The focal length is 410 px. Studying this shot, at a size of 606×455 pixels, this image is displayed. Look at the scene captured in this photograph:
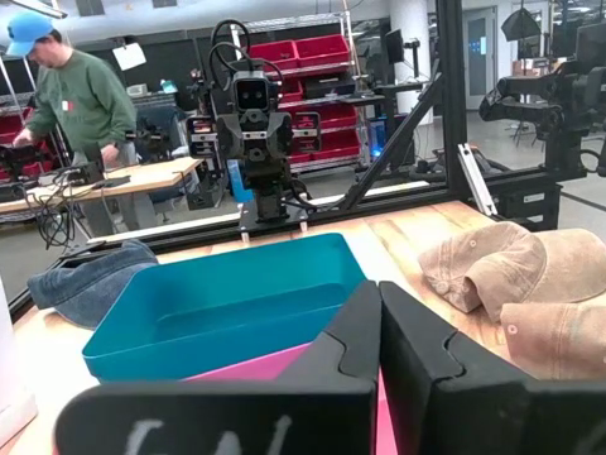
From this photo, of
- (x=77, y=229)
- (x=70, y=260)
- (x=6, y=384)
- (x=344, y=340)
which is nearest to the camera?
(x=344, y=340)

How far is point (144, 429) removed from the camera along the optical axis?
0.036 meters

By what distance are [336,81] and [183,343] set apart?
12.360 ft

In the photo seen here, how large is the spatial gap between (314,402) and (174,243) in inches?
30.04

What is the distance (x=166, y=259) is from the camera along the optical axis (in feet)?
2.342

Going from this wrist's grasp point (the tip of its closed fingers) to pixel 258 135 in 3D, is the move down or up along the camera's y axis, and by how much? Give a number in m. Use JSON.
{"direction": "up", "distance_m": 0.142}

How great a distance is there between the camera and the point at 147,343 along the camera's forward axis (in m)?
0.448

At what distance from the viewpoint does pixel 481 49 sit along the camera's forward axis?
11.817 feet

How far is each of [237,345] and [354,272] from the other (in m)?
0.158

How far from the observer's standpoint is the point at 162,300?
0.493 meters

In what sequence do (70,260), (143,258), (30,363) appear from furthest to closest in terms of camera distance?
(70,260) → (143,258) → (30,363)

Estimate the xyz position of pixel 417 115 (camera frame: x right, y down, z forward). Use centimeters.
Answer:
(20.8, -20.3, 72.9)

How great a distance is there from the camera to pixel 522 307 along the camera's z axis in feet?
1.025

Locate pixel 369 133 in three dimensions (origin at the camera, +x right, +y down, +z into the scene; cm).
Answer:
(69.1, -97.3, 419.9)

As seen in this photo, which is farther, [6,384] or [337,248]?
[337,248]

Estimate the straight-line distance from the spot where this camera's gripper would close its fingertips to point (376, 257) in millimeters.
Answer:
485

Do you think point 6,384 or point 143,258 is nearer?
point 6,384

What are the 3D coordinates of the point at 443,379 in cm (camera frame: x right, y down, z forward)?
(2.1, 2.2, 5.8)

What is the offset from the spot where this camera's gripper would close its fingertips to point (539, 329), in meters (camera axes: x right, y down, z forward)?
(0.162, 0.058, 0.190)

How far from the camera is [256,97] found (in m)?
0.574

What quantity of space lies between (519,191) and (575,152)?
0.140 m

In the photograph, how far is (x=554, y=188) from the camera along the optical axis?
777mm

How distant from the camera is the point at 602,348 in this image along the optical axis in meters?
0.269

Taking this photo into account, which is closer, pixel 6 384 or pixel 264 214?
pixel 6 384

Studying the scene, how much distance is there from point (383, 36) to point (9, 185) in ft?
10.420

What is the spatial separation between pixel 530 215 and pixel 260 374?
2.283 feet

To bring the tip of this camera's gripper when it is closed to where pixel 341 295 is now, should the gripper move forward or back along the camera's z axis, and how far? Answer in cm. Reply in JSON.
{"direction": "forward", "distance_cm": 37.9}
